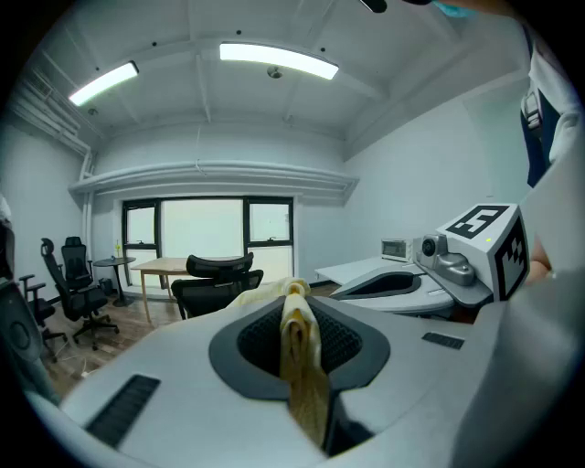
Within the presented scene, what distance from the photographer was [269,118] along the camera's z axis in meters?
2.336

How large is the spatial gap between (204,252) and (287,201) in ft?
6.552

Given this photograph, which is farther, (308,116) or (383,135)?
(308,116)

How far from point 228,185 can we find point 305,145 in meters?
1.743

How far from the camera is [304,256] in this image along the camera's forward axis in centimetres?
275.7

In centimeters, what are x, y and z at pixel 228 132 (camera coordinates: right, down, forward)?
(-126.0, -185.6, 210.8)

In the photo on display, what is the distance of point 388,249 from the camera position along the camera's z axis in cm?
156.8

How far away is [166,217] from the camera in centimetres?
216.5

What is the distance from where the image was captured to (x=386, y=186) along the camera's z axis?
1.926m

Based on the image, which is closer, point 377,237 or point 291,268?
point 377,237

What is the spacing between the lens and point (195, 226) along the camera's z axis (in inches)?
93.04

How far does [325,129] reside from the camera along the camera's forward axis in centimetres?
272.8

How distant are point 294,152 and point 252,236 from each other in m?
1.894

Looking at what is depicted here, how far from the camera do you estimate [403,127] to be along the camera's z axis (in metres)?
1.438

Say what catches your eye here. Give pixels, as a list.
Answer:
- cloth (300, 356)

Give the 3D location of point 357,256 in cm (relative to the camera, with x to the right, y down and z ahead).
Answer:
(124.0, 50.4, 259.0)

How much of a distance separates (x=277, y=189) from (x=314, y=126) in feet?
5.685
